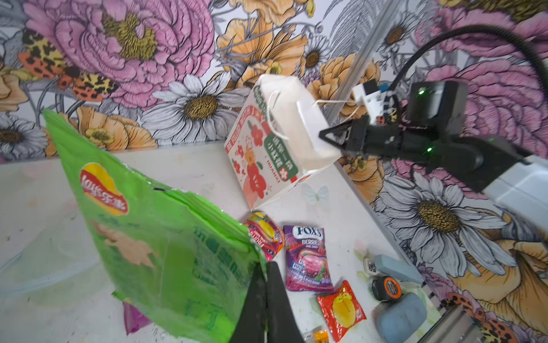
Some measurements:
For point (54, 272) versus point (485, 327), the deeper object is point (485, 327).
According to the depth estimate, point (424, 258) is 63.4 centimetres from the camera.
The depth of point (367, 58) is 70.3 centimetres.
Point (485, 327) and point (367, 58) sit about 83.4 centimetres from each other.
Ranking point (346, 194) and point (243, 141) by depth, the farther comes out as point (346, 194).
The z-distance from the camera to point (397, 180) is 67.9 centimetres.
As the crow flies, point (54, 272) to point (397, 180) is 94.1 centimetres.
